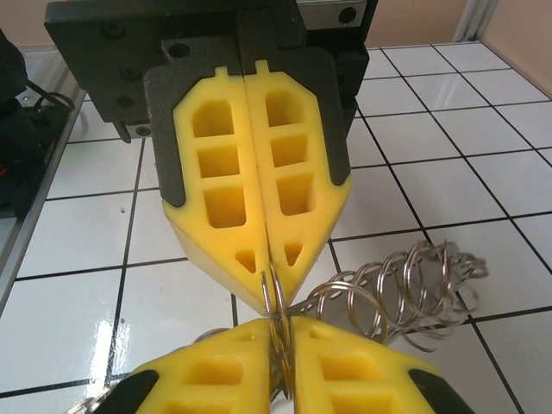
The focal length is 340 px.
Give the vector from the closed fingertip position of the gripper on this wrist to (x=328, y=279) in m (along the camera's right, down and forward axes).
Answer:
(0.046, 0.030, 0.223)

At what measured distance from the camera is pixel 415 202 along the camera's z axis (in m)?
0.38

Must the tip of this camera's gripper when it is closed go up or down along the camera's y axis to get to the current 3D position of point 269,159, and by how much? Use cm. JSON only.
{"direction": "up", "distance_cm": 4.8}

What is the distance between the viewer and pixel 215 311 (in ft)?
0.97

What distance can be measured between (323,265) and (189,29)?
0.848 ft

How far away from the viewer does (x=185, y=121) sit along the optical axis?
89 mm

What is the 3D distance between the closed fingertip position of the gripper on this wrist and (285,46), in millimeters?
81

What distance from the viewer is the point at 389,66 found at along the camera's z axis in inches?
22.68

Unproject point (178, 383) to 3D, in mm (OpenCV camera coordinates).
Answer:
(-18, 31, 61)

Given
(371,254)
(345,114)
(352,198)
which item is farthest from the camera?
(352,198)

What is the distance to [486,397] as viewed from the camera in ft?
0.83

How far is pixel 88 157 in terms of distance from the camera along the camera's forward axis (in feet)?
1.38

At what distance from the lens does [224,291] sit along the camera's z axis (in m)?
0.31

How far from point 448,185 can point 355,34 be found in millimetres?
322

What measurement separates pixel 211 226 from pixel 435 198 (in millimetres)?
350

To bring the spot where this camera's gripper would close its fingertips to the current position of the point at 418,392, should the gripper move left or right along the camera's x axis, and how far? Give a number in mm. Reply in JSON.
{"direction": "right", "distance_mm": 22}

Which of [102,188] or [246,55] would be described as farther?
[102,188]

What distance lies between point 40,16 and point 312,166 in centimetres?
71.4

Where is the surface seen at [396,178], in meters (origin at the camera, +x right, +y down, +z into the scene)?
(0.143, -0.038, 0.402)

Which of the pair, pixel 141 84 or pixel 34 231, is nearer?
pixel 141 84

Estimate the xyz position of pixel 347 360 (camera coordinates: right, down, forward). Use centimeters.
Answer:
(1.5, 3.1, 7.1)

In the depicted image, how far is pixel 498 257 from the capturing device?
13.07 inches

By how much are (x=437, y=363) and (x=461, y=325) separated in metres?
0.04

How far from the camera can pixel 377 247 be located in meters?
0.34

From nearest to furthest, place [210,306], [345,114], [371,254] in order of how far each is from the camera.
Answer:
[345,114] → [210,306] → [371,254]

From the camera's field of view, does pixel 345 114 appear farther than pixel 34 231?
No

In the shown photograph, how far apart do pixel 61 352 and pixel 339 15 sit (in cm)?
30.7
